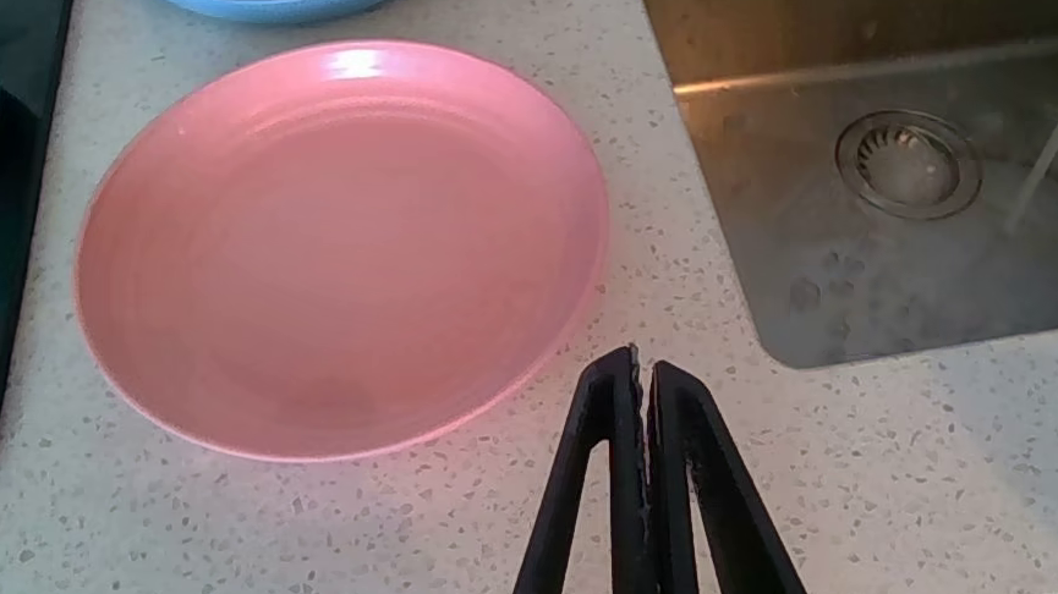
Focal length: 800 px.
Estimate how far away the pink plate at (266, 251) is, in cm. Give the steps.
Real size ≈ 20.8 cm
Endpoints: (78, 251), (604, 251)
Size in the image = 604 − 78 = 526 px
Distance = focal length × real size ÷ size in the image = 800 × 20.8 ÷ 526 = 31.6 cm
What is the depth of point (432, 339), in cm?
31.5
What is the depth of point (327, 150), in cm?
36.3
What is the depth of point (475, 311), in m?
0.32
